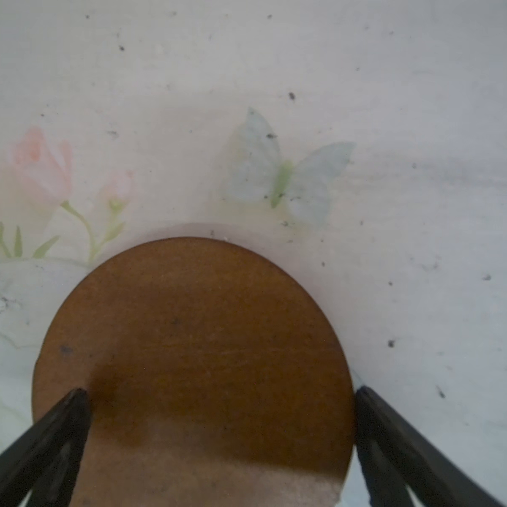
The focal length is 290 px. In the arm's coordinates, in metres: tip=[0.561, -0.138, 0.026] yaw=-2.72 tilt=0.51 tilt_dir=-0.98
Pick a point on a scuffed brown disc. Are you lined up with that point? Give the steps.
Scuffed brown disc: pixel (197, 344)
Where the gripper would land: (219, 409)
Gap right in the image ≈ -0.008 m
Gap up in the image ≈ 0.020 m
Image right, in the arm's axes = (cos(yaw), sin(yaw)) = (cos(-2.72), sin(-2.72)) = (-0.912, -0.409)
Image up, in the arm's axes = (-sin(yaw), cos(yaw)) = (0.409, -0.912)
Move = gap right × image right + gap up × image up = -0.008 × (-0.912, -0.409) + 0.020 × (0.409, -0.912) = (0.015, -0.015) m
Target = tip + move = (0.561, -0.138) + (0.015, -0.015) = (0.576, -0.153) m
Distance to move = √(0.015² + (-0.015)²) = 0.021 m
Lined up (within 0.02 m)? 0.021 ≥ 0.02, so no
